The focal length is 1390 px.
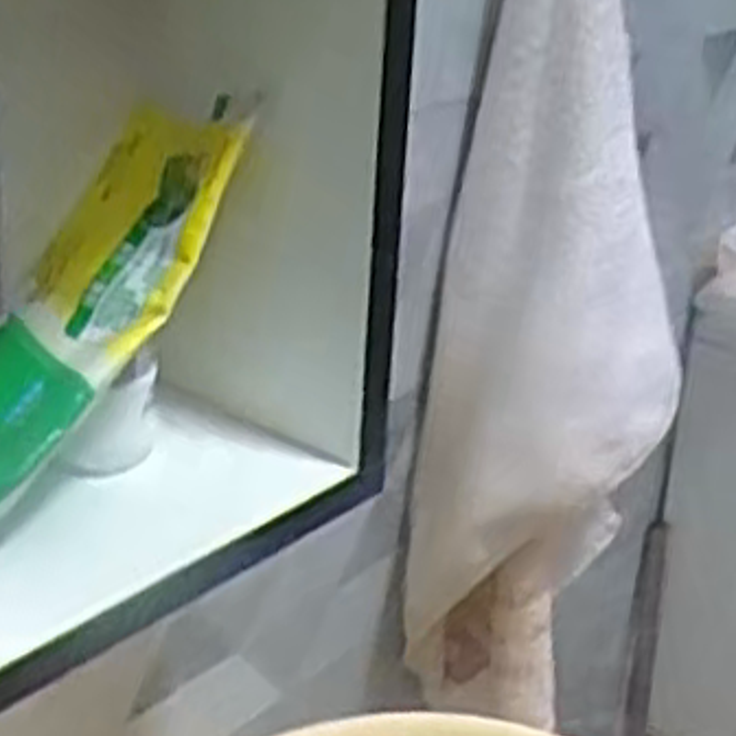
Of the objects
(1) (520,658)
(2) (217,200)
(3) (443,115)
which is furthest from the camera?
(1) (520,658)

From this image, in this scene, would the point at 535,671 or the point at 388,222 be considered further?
the point at 535,671

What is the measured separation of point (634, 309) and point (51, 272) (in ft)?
1.041

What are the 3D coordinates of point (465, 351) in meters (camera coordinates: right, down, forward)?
(0.048, -0.008, 0.684)

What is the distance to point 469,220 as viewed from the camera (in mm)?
673

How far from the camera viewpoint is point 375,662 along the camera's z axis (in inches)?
31.74

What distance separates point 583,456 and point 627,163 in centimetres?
14.5

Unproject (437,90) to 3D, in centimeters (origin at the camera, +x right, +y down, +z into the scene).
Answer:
(3.2, -12.4, 63.7)

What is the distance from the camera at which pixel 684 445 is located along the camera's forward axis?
1006 mm

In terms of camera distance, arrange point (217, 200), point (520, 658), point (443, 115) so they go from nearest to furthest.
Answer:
point (217, 200)
point (443, 115)
point (520, 658)

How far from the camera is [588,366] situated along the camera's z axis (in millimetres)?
689

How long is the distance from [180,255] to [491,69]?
0.233 meters

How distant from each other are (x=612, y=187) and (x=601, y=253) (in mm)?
33

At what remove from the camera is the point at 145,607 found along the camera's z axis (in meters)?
0.435

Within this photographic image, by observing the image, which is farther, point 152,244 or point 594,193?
point 594,193

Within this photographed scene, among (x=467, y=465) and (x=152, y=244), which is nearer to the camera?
(x=152, y=244)

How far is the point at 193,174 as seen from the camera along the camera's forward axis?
48.7 cm

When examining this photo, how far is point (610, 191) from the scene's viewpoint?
0.667 m

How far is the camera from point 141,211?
1.626 feet

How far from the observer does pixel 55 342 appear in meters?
0.470

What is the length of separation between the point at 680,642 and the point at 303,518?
711 mm

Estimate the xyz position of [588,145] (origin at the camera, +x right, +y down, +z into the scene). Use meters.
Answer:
(0.104, -0.104, 0.660)

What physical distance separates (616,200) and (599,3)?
3.54 inches
